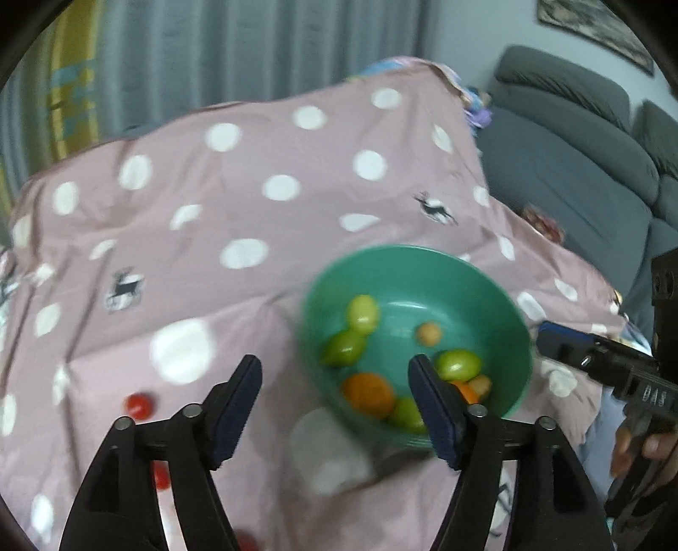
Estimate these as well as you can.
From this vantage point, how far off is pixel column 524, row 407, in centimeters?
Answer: 21.4 centimeters
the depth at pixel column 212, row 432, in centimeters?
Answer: 6.4 centimeters
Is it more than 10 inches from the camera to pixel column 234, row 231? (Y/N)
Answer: Y
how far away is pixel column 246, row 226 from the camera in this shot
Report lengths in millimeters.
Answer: 414 millimeters
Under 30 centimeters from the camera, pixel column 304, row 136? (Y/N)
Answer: N
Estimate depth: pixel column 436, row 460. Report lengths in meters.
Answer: 0.157 meters
